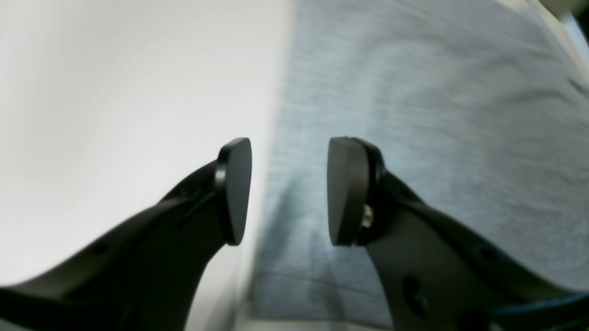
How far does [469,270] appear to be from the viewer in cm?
5.4

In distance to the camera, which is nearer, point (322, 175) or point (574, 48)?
point (322, 175)

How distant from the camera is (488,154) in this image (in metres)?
0.262

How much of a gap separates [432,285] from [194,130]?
16.8 centimetres

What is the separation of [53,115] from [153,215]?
0.493 ft

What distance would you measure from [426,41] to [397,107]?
0.117 metres

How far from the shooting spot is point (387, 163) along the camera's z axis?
219mm

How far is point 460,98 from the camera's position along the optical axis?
0.279 meters

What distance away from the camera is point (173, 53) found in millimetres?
192

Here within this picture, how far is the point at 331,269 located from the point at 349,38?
221 mm

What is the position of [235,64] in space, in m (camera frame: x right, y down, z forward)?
(-0.052, -0.086, 0.206)

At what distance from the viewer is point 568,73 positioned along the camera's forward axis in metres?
0.381

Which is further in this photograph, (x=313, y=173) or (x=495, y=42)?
(x=495, y=42)

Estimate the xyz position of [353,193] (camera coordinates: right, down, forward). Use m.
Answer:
(0.018, 0.008, 0.085)

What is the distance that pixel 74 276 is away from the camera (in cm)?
4.9

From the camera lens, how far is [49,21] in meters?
0.172

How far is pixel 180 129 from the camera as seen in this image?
17.5 centimetres

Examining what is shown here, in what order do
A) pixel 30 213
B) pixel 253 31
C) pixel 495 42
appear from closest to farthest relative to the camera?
pixel 30 213 → pixel 253 31 → pixel 495 42

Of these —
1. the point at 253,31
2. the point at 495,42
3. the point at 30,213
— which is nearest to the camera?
the point at 30,213

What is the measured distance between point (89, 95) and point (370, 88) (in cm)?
22.4

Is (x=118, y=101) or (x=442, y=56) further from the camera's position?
(x=442, y=56)

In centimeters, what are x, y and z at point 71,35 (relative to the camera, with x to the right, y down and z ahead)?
(-16.1, -9.4, 17.3)

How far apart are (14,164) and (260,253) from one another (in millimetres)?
151
